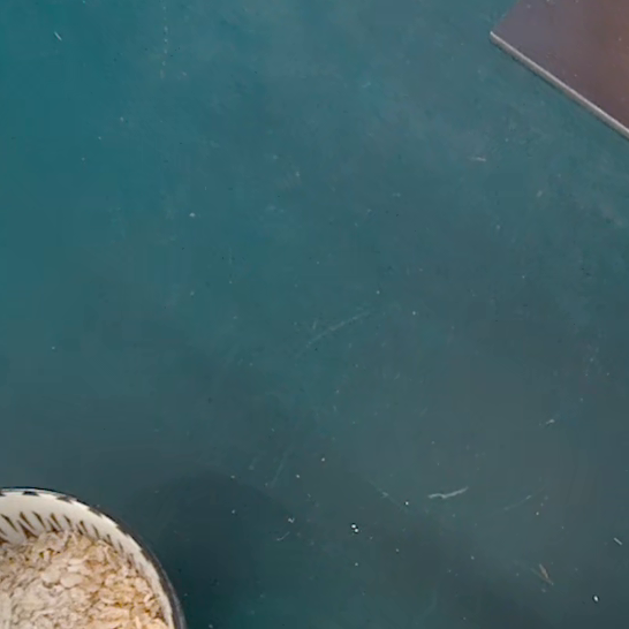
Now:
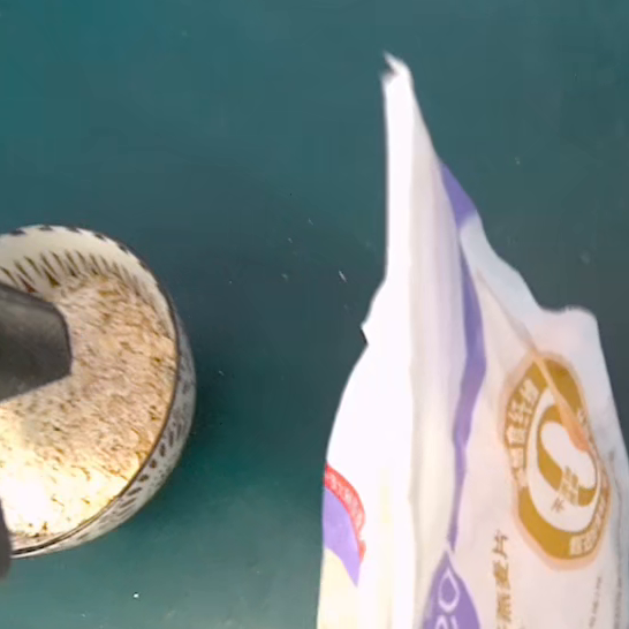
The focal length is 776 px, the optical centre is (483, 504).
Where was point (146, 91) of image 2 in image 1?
[145, 275]
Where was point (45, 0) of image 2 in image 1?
[33, 146]
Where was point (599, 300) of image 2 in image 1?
out of view
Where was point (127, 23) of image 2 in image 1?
[127, 191]
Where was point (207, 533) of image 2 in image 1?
out of view
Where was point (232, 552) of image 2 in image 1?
out of view
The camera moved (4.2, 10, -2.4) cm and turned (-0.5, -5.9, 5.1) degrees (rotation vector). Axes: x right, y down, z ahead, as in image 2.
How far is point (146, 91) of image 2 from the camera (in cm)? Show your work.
In image 1: (145, 275)
Lens distortion: small, but non-square pixels can throw off triangulation
Estimated depth ≈ 36.6 cm
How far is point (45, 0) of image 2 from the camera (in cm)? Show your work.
In image 1: (33, 146)
Lens distortion: small, but non-square pixels can throw off triangulation
Estimated depth ≈ 38.6 cm
